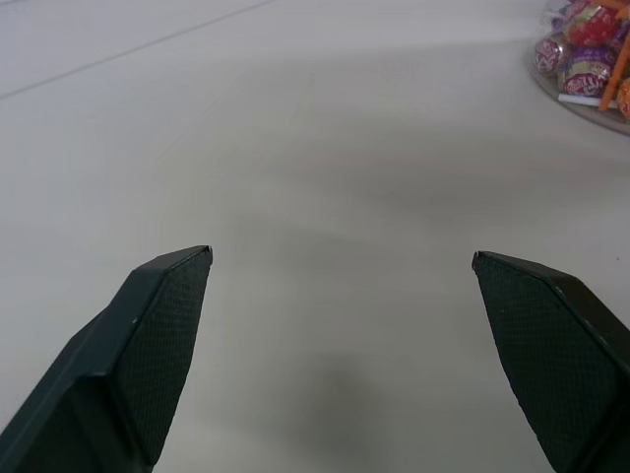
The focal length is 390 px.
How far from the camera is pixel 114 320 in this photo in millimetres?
62

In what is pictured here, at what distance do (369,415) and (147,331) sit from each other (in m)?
0.06

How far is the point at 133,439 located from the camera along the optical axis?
0.06 m

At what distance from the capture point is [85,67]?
0.26 metres

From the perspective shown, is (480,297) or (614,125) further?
(614,125)

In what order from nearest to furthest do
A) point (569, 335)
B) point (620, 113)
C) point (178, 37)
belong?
1. point (569, 335)
2. point (620, 113)
3. point (178, 37)

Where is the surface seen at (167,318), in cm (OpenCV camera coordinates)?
(-2.7, 1.5, 7.1)

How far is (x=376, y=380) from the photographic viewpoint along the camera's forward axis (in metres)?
0.11

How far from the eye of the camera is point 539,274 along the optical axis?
7.4 cm

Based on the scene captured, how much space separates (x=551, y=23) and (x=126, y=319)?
0.28 meters

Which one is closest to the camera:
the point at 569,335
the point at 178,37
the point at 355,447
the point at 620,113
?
the point at 569,335

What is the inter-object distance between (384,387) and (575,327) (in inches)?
2.13

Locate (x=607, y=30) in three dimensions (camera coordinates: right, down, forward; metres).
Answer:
(0.146, -0.104, 0.191)

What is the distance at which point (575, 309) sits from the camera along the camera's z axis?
0.07m

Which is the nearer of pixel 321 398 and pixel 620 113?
pixel 321 398

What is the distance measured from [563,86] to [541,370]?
201 mm

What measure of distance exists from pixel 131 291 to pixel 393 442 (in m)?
0.07

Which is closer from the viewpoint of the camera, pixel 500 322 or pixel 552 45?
pixel 500 322

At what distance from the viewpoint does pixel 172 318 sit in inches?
2.90

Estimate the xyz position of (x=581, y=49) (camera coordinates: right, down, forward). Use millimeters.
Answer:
(140, -99, 201)

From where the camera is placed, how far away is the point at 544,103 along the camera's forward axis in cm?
22.4

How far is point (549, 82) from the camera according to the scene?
22.3 centimetres
